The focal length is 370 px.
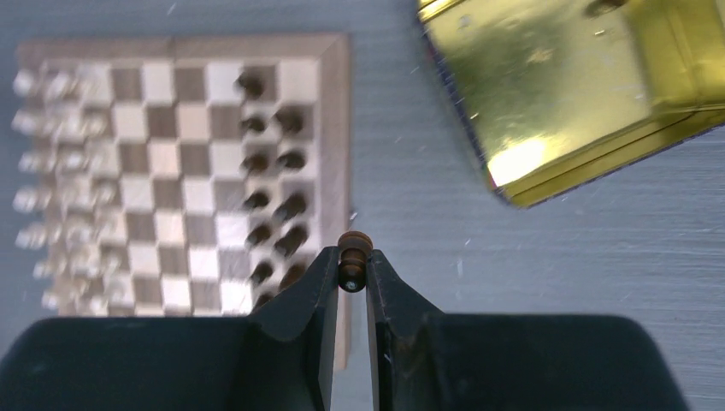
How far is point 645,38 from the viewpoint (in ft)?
0.907

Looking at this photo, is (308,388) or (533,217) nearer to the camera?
(308,388)

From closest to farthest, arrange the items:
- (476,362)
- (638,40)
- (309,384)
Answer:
1. (476,362)
2. (309,384)
3. (638,40)

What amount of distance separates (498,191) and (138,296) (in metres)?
0.342

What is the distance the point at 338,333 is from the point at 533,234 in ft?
0.636

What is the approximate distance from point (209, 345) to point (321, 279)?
0.238ft

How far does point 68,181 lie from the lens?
13.08 inches

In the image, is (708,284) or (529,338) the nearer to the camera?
(529,338)

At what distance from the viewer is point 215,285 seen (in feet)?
1.098

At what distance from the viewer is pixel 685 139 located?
24.5 cm

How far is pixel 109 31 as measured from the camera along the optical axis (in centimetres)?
32.6

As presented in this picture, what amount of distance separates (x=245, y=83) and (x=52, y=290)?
0.927ft

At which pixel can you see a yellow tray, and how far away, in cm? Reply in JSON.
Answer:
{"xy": [556, 94], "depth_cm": 29.1}

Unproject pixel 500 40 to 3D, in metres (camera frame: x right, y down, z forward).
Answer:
(0.112, -0.133, 0.288)

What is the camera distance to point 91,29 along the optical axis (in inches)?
12.89

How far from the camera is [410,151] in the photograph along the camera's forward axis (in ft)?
1.039

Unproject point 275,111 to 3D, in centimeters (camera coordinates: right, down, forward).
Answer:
(-6.6, -7.9, 29.8)

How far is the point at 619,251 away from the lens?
31.2 centimetres
